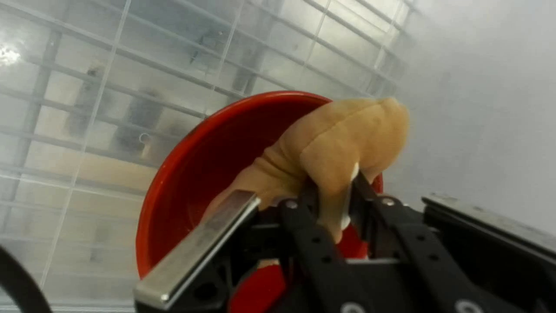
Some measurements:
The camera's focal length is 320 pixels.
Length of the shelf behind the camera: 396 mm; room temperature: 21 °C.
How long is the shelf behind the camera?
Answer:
396 mm
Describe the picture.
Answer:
A dark gripper is at a tan-orange plush item over a red bowl, which sits on a pale surface with a wire-like grid.
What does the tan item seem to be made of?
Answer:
It seems to be made of soft, plush fabric.
Along the optical axis, what's the offset from pixel (x=206, y=281) to pixel (x=36, y=134)? (in mm) Answer in a sentence.
Answer:
I'd say 89 mm.
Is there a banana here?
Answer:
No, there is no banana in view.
